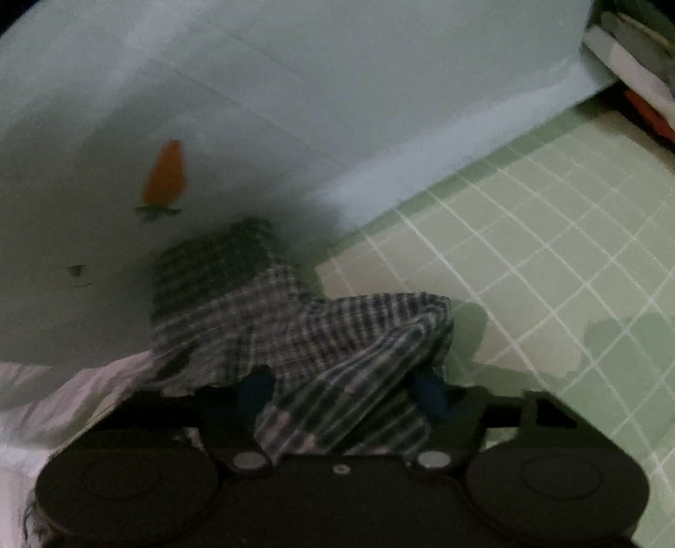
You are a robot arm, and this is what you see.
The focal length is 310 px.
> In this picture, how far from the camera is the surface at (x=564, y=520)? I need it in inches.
Around 1.3 inches
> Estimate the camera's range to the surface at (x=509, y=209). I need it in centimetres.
Around 22.7 centimetres
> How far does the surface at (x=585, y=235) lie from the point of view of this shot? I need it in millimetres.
Around 189 millimetres
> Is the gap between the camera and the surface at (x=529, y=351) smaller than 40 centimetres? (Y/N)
Y
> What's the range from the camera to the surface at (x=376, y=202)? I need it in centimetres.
Around 27.2 centimetres
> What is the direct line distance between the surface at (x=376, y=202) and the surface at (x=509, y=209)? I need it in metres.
Around 0.118 metres
